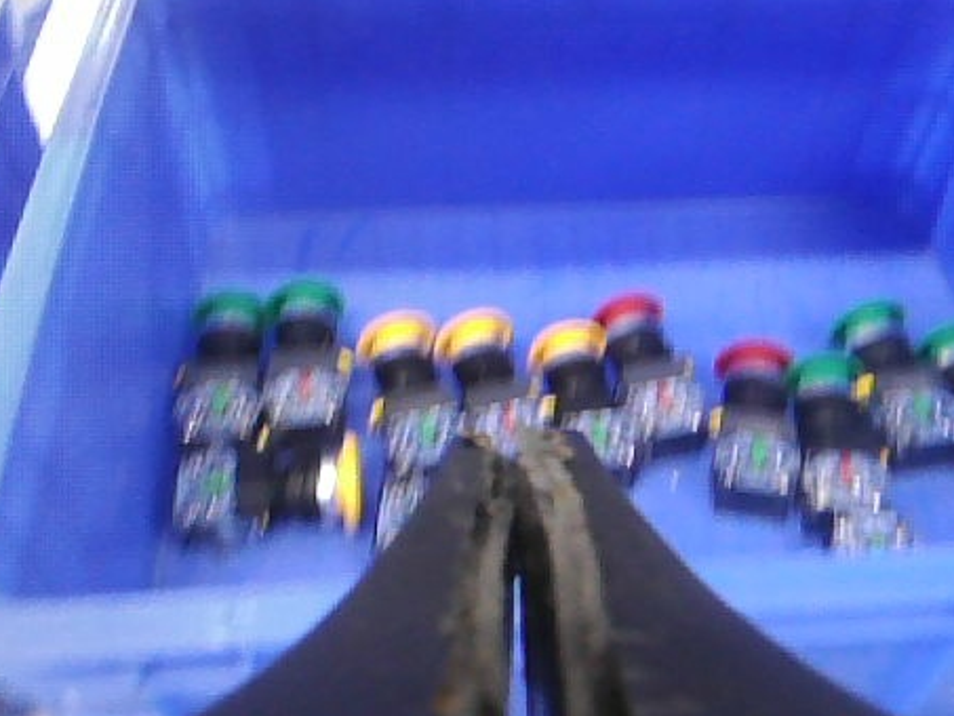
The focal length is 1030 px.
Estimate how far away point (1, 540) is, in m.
0.282
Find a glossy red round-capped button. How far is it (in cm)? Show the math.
Position in the image: (759, 350)
Endpoints: (716, 361), (788, 351)
Size in the image = sqrt((788 - 716)**2 + (361 - 351)**2) = 73 px
Actual size ~ 3.4 cm
Distance from the camera = focal length * actual size / size in the image = 1030 * 3.4 / 73 = 48.0 cm
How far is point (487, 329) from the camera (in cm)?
48.9
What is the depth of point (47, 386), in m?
0.322
